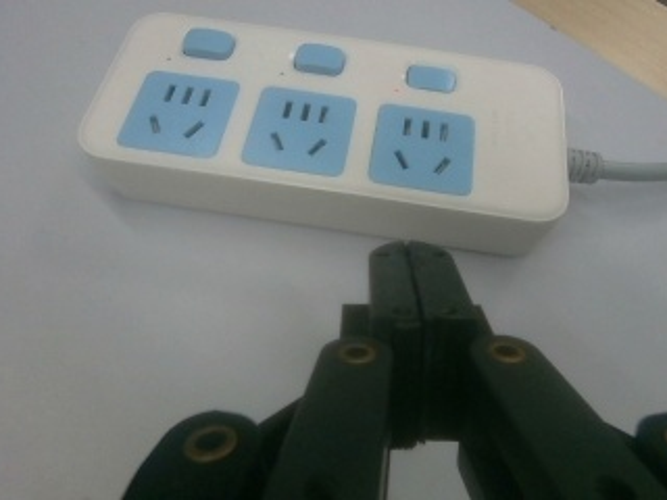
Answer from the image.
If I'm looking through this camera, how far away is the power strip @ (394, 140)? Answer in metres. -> about 0.157 m
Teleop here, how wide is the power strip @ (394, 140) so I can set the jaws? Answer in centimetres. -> about 7.3 cm
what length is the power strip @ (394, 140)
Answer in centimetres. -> about 16.6 cm
